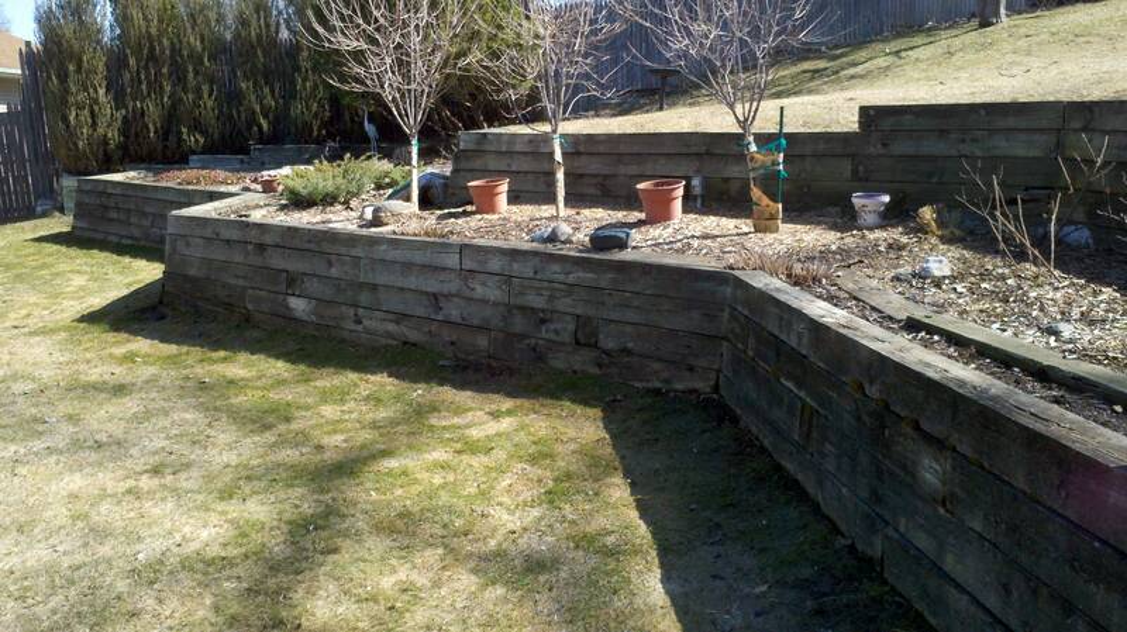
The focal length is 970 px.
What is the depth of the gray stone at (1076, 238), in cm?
512.1
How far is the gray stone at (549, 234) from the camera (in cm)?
600.8
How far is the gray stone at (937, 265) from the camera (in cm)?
478.5
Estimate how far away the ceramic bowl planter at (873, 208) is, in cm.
590.6
